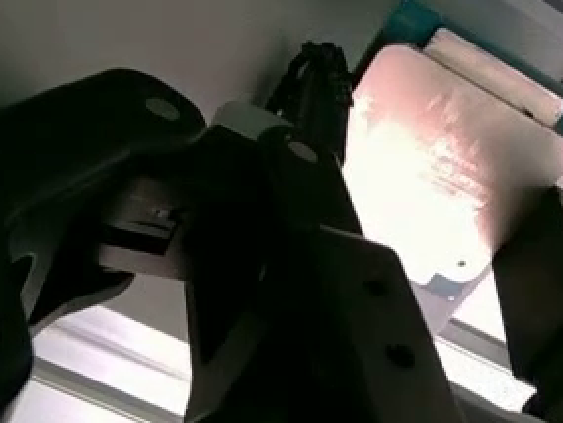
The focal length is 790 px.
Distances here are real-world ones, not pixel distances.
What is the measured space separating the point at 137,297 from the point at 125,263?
116mm

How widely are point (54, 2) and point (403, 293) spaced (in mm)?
123

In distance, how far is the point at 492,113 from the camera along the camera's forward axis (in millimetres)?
139

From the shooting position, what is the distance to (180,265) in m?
0.11

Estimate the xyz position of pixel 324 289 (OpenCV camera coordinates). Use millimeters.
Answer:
(5, 9, 86)

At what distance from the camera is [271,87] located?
18.5 cm

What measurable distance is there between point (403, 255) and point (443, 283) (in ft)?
0.04

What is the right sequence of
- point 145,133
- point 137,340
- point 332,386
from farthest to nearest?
point 137,340 > point 145,133 > point 332,386

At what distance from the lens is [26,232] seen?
0.09m

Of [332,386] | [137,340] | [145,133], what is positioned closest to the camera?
[332,386]

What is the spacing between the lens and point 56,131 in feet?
0.33

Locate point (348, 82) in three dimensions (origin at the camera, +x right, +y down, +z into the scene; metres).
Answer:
(0.012, -0.023, 0.140)

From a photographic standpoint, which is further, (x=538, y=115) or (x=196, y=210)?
(x=538, y=115)

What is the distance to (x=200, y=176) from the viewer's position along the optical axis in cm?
11.1

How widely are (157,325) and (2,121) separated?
137 mm

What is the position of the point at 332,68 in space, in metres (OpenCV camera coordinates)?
(0.010, -0.026, 0.143)

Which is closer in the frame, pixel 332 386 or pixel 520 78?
pixel 332 386

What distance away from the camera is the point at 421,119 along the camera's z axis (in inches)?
5.55

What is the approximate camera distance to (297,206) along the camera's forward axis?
103mm

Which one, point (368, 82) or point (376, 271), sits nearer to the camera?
point (376, 271)

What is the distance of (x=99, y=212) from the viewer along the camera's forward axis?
108mm

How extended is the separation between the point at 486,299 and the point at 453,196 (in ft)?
0.26
